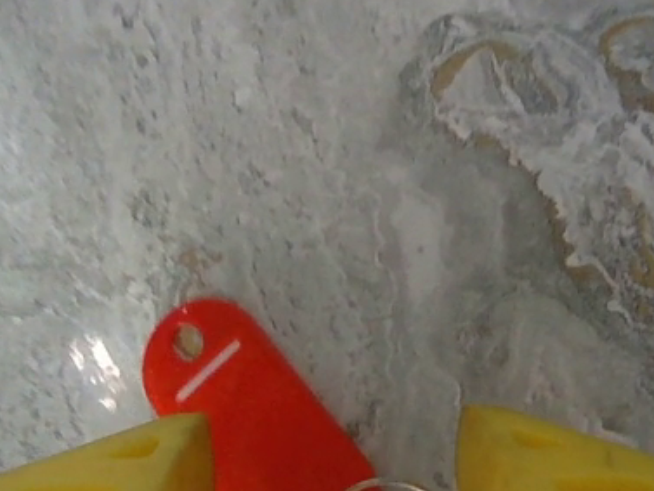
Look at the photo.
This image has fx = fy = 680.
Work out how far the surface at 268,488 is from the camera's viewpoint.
10.7 centimeters
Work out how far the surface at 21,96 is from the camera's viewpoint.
12.7 centimeters
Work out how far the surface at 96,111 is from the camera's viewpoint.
12.3 centimeters
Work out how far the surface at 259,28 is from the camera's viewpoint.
11.7 centimeters
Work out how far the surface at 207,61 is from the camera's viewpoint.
11.9 centimeters
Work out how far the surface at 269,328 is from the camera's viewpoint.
11.4 centimeters
